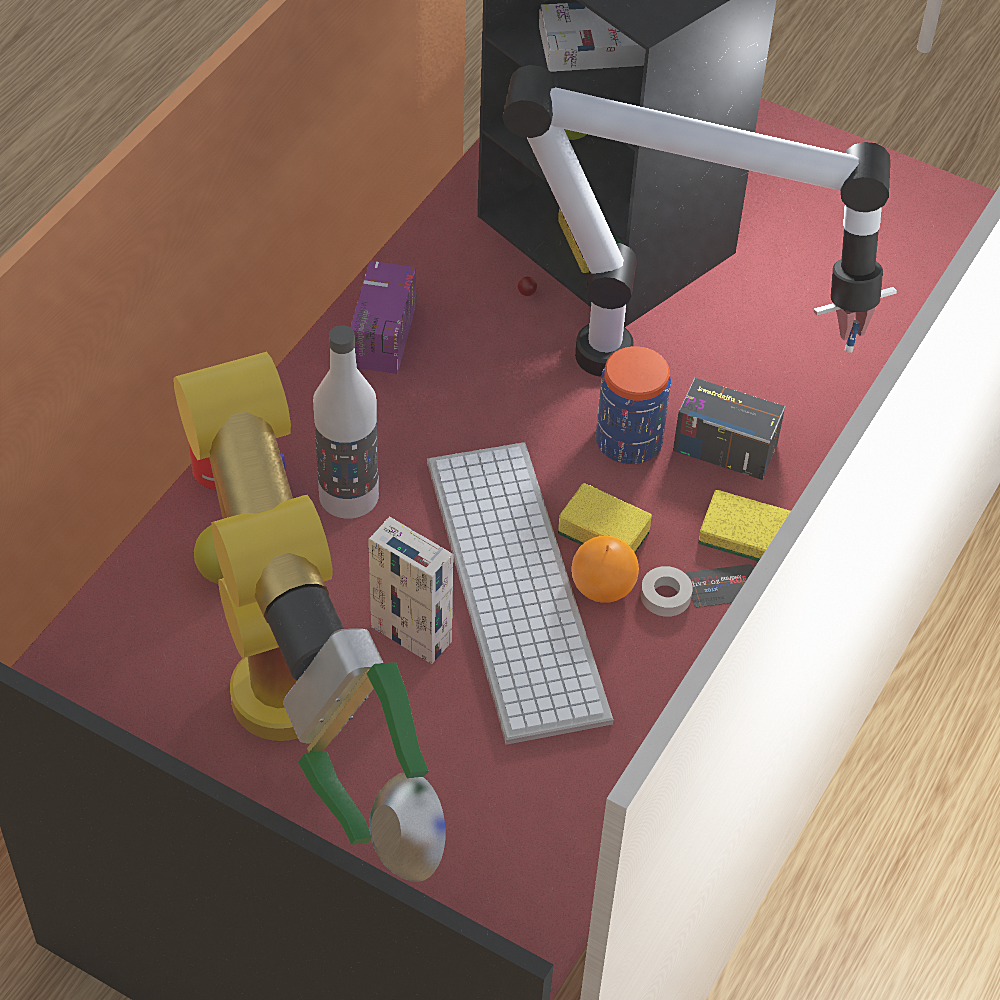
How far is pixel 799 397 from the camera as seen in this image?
285.9cm

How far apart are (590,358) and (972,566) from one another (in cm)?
92.7

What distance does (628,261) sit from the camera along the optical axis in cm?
275.6

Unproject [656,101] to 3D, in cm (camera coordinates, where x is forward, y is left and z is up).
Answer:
(262.3, -19.1, 48.7)

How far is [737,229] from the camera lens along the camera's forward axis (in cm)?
298.1

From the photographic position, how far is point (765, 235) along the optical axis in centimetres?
304.6

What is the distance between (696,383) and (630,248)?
201mm

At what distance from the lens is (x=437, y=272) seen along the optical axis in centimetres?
298.3

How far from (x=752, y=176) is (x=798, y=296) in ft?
0.798

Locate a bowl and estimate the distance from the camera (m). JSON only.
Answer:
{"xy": [408, 827], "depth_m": 2.003}

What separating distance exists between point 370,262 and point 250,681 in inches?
26.27

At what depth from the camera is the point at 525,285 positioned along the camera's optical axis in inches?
115.72

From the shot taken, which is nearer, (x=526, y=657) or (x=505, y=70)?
(x=526, y=657)

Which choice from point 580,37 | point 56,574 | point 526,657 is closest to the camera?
point 526,657

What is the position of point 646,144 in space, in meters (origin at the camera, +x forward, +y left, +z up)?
(2.581, -0.176, 0.428)

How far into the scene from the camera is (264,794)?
246.2 cm

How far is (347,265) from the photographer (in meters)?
3.455

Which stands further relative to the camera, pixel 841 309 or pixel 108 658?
pixel 841 309
